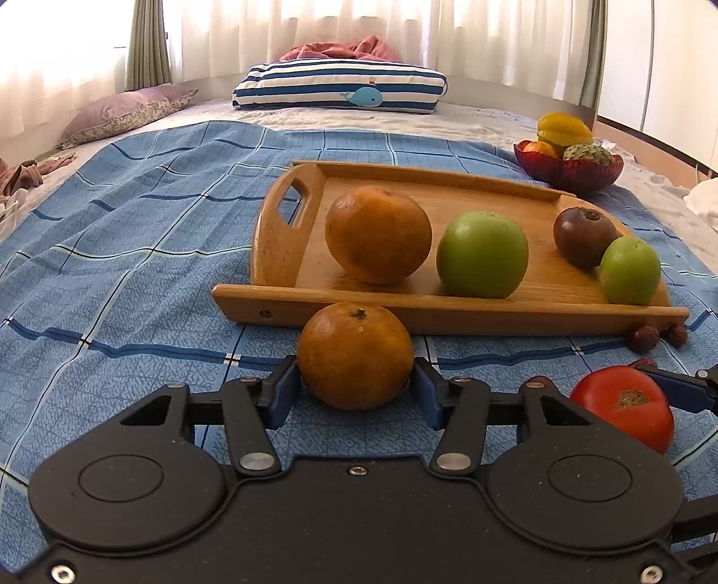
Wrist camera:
For point (x=385, y=101) versus point (x=413, y=38), the deeper object is point (x=413, y=38).
Point (x=238, y=450) is at a depth of 63 mm.
In the real scene, point (x=186, y=347) and point (x=413, y=38) are separated by 1667 mm, point to point.
